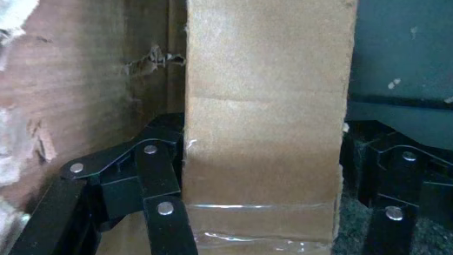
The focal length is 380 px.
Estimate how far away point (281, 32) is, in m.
0.118
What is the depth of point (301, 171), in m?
0.126
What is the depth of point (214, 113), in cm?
12.3
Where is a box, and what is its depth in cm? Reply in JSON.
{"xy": [268, 54], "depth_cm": 11.9}
